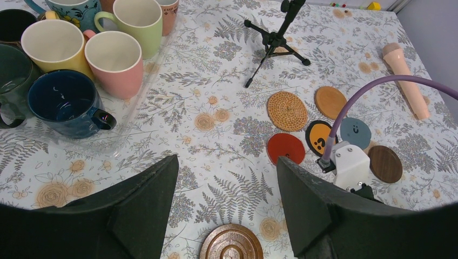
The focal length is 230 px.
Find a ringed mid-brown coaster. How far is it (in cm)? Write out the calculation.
Location: (231, 243)
Opposite edges: (204, 241), (258, 241)
Apparent size = 258 - 204 = 54 px
Real size ≈ 9.4 cm
Depth = focal length · real size / apparent size = 230 · 9.4 / 54 = 40.0 cm
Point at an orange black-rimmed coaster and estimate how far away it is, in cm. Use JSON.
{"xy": [285, 145], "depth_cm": 49.3}
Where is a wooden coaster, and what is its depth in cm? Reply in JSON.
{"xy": [287, 110], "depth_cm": 52.5}
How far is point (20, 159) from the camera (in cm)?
36.8
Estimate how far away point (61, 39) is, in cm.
37.9
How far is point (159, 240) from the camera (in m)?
0.111
